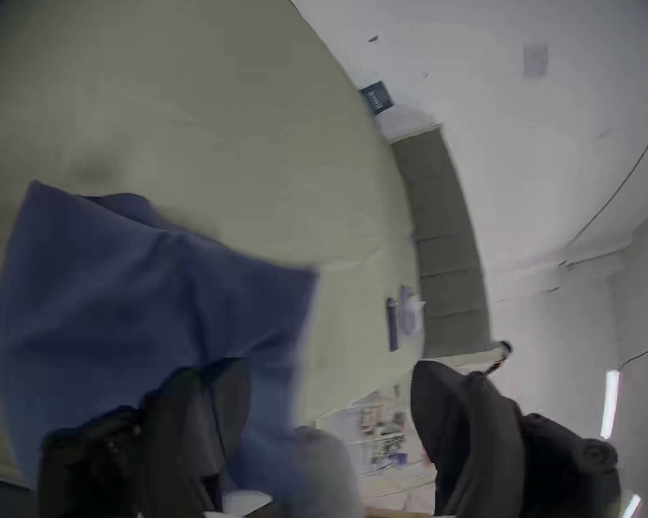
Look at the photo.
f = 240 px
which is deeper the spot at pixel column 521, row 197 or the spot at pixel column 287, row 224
spot at pixel column 521, row 197
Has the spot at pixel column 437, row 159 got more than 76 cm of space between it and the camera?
Yes.
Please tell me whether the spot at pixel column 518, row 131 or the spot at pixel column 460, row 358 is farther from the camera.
spot at pixel column 518, row 131
